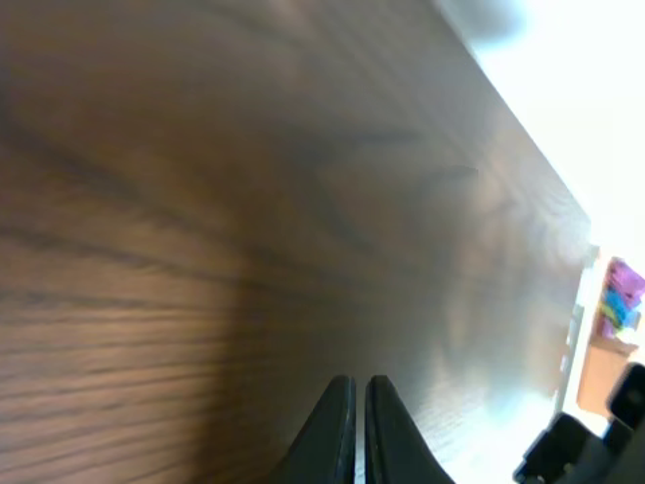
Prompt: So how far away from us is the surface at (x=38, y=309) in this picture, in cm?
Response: 11.2 centimetres

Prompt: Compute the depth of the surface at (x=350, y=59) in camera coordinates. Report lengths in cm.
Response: 18.4 centimetres

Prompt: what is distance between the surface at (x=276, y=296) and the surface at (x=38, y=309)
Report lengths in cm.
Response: 8.1 centimetres

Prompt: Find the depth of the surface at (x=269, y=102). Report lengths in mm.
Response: 155 millimetres

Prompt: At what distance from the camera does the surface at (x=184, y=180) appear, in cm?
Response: 13.6 centimetres

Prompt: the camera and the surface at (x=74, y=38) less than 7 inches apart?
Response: yes

